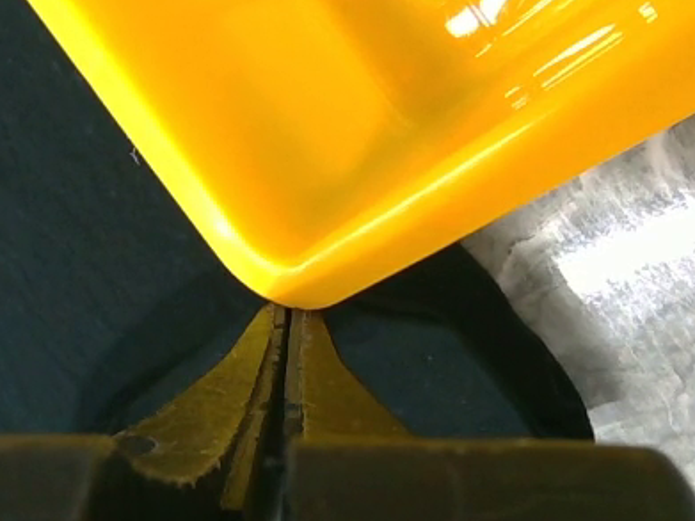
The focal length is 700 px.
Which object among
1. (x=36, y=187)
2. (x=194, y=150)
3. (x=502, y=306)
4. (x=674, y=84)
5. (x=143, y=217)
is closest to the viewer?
(x=674, y=84)

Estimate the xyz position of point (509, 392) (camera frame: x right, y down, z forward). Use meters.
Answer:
(0.042, 0.034, 0.183)

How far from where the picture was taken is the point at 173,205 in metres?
0.237

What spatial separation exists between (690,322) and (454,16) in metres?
0.087

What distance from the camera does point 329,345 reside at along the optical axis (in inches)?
4.54

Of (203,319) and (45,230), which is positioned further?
(45,230)

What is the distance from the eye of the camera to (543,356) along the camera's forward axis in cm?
18.6

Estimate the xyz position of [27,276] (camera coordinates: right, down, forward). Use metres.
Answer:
(-0.151, 0.008, 0.322)

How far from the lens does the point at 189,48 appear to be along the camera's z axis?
13.2cm

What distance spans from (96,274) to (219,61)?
177 mm

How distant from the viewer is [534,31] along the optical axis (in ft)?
0.469

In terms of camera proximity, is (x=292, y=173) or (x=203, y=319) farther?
(x=203, y=319)

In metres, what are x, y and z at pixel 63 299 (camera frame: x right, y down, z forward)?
(-0.130, 0.018, 0.313)

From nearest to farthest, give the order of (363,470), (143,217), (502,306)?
(363,470)
(502,306)
(143,217)

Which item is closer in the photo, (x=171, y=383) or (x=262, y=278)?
(x=262, y=278)

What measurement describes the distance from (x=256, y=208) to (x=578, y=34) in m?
0.068

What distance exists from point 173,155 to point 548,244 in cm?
9.4

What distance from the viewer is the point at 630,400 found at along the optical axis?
0.181m

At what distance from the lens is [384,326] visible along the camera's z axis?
0.185m

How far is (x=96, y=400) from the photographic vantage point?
0.340 m

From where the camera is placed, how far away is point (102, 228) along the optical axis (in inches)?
10.57

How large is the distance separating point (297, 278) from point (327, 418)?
0.151 ft

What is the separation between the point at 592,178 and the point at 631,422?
6.9 centimetres
